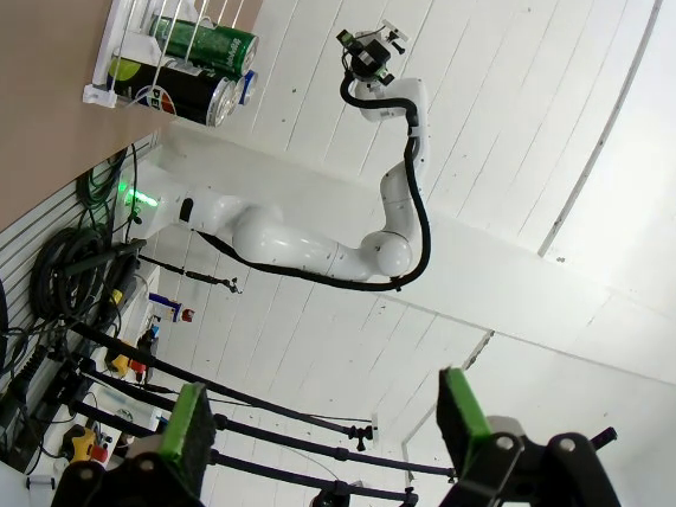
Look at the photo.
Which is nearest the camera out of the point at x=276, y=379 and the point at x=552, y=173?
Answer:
point at x=552, y=173
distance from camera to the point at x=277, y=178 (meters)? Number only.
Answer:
2.15
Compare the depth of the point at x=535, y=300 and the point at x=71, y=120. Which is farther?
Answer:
point at x=535, y=300
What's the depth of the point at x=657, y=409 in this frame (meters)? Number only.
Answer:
3.20
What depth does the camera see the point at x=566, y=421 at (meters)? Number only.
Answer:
3.16
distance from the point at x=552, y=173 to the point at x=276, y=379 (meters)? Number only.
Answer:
2.17
